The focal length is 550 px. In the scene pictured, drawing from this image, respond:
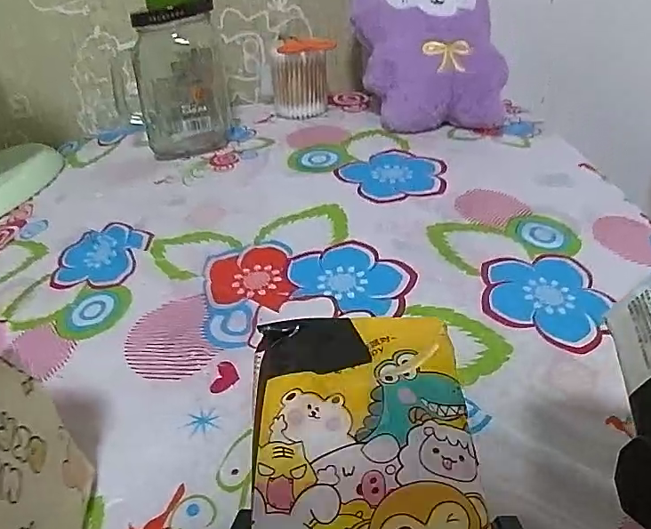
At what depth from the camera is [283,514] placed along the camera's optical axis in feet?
0.323

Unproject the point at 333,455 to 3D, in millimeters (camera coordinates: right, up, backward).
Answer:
(1, -39, -107)

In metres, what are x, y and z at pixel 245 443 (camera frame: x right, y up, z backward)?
(-0.034, -0.072, -0.215)

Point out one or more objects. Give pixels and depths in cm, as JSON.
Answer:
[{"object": "cotton swab pot", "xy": [300, 78], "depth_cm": 51.9}, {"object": "purple plush bunny", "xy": [434, 37], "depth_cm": 46.5}, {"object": "flowered tablecloth", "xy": [331, 225], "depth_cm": 35.4}, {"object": "yellow tissue pack", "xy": [367, 473], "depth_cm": 10.3}]

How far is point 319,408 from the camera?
117mm

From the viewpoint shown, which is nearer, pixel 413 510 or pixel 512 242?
pixel 413 510

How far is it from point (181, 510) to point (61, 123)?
0.537 meters

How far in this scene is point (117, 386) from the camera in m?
0.249

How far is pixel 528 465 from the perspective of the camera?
193 millimetres

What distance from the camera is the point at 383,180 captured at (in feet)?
1.328

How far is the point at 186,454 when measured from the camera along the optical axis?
21.2 centimetres

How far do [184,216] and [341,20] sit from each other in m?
0.318

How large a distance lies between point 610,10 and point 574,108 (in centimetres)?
14.8

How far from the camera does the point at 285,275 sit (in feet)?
1.024

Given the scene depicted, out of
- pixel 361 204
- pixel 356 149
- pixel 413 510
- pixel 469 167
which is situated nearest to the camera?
pixel 413 510

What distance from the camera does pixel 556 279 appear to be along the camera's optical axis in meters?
0.292

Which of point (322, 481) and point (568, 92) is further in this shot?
point (568, 92)

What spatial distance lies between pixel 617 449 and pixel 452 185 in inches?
9.48
